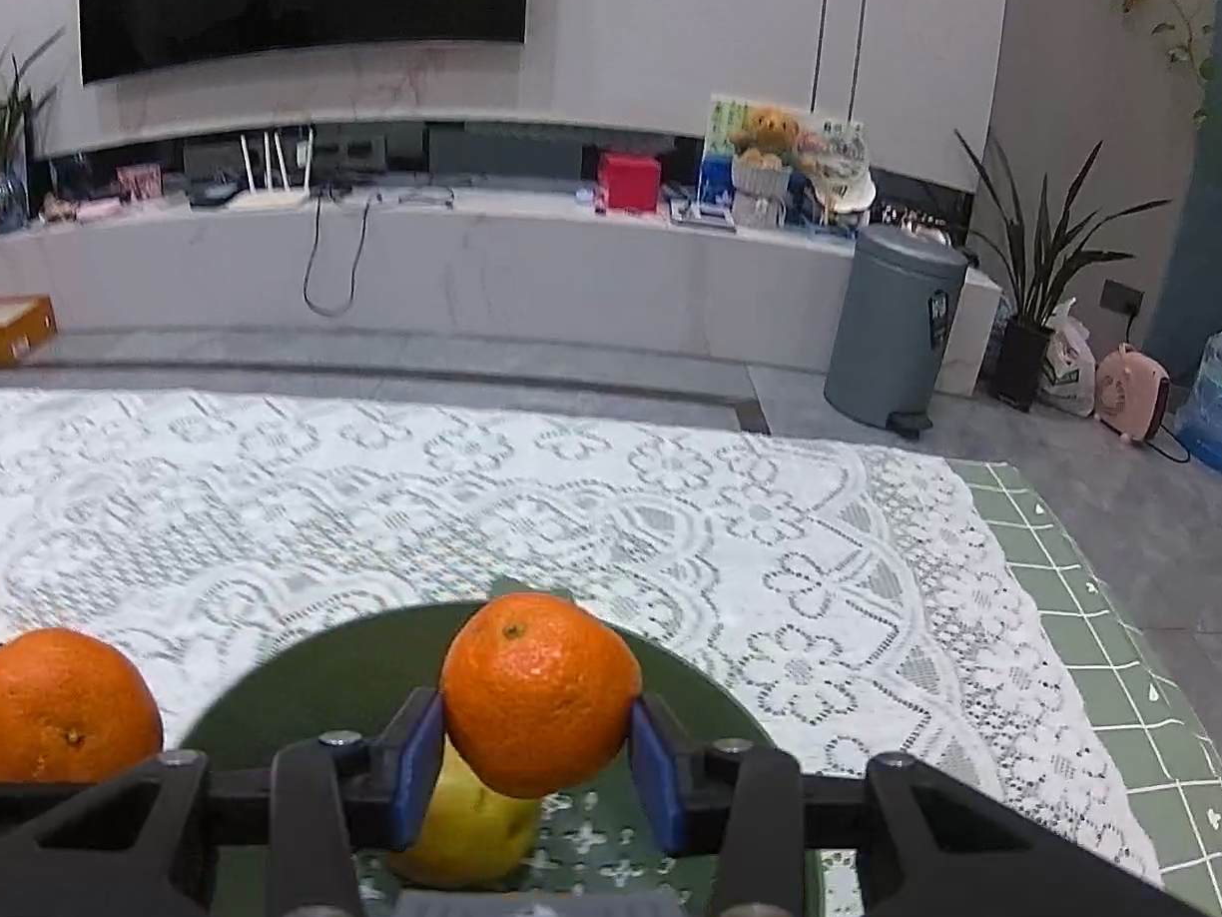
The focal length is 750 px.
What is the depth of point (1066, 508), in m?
1.302
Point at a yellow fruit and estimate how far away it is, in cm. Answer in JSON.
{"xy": [475, 836], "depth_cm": 22.9}
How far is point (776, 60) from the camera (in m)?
1.488
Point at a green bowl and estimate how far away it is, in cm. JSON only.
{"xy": [347, 678], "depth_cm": 26.0}
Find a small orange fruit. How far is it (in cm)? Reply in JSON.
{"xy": [541, 682], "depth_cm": 13.4}
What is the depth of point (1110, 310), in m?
1.705
